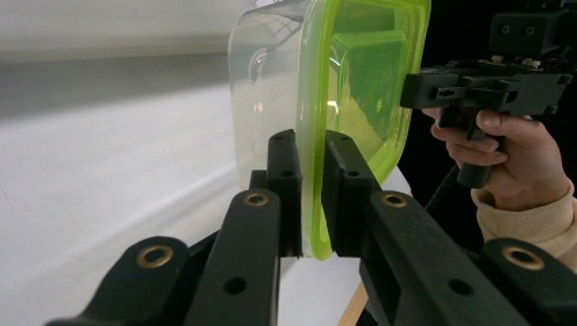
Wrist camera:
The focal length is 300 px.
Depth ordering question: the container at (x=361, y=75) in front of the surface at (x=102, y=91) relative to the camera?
Yes

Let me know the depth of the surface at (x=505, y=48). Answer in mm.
239 mm

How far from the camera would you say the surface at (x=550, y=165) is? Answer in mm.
246 mm

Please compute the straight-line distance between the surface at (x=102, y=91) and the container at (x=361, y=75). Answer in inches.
7.4 in

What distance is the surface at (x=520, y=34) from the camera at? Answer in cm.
22.7 cm

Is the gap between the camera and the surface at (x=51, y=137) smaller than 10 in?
Yes

